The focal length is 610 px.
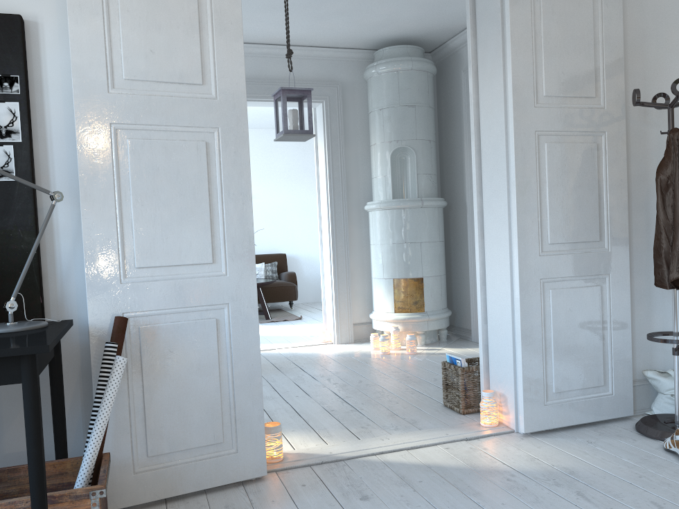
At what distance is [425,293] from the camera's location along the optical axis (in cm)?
555

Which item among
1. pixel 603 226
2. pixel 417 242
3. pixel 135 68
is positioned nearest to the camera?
pixel 135 68

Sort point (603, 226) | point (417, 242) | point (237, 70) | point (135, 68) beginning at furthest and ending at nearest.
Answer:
point (417, 242) > point (603, 226) > point (237, 70) > point (135, 68)

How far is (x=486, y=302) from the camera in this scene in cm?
332

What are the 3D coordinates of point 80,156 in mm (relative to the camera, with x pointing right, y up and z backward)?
(-953, 360, -2268)

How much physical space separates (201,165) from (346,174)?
358 centimetres

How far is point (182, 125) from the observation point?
244 centimetres

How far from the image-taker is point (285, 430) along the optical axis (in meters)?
3.29

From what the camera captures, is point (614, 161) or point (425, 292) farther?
point (425, 292)

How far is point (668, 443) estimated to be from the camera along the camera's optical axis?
2709mm

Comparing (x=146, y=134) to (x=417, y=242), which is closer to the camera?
(x=146, y=134)

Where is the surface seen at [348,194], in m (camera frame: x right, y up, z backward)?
(0.08, 0.58, -5.98)

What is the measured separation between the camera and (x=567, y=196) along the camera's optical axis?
3.04 m

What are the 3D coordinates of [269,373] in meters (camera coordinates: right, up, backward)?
(-0.54, -0.92, -4.73)

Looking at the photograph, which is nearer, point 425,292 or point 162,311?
point 162,311

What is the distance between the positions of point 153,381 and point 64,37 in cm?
139

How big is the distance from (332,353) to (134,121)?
11.3 ft

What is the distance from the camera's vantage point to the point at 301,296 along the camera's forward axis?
32.6 ft

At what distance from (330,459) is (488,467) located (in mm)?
700

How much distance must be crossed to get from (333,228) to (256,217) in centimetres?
404

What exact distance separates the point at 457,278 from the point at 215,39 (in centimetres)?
407

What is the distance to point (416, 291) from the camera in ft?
18.2

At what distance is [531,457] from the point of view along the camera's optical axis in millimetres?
2723
